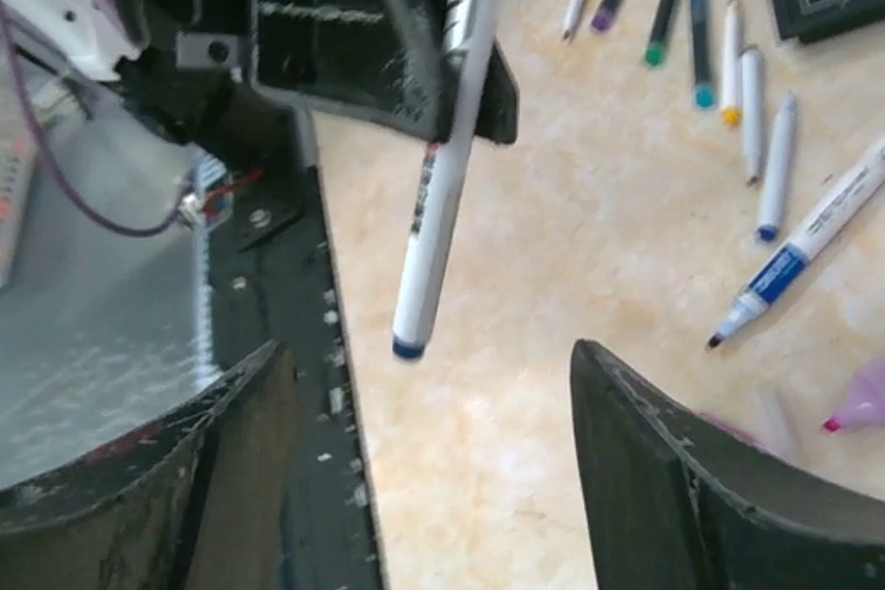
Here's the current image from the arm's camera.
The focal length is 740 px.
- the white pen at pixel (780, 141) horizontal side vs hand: right
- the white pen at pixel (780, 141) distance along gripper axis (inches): 8
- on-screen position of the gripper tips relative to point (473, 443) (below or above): above
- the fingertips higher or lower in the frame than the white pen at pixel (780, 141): lower
